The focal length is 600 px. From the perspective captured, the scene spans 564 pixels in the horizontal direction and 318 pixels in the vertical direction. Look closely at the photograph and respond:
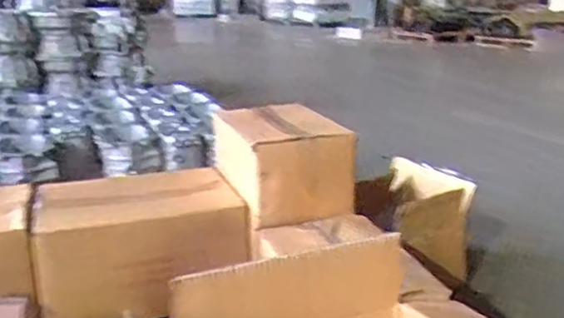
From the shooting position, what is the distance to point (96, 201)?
1184mm

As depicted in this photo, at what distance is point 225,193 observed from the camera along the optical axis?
1.188 meters

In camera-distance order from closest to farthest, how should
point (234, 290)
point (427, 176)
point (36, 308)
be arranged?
point (234, 290) → point (36, 308) → point (427, 176)

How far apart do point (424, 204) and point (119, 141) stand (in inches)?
40.11

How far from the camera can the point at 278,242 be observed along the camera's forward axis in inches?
43.26

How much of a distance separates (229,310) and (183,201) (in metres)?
0.446

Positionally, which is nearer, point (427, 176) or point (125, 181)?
point (125, 181)

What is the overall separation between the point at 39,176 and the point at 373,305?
124.6 cm

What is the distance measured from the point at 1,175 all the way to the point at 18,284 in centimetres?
81.2

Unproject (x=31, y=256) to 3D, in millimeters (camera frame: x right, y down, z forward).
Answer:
(-423, 165, 1014)

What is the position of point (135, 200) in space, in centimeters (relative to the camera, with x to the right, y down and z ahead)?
(-29.0, 8.1, 119.0)

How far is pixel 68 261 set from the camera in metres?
1.037

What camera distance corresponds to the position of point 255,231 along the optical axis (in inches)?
44.13

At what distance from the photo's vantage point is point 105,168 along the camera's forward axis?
1.961 metres

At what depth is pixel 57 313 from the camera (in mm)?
1030

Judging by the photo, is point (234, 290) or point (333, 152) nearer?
point (234, 290)

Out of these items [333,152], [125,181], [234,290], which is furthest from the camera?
[125,181]

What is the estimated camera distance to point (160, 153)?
1.911 m

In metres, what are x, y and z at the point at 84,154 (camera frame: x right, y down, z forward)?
(-0.660, -0.015, 2.011)

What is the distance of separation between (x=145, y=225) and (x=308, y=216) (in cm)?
30.0

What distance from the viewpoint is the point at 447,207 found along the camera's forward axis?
4.676 ft

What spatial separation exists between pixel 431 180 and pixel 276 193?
2.133ft

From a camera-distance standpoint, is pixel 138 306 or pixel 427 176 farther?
pixel 427 176
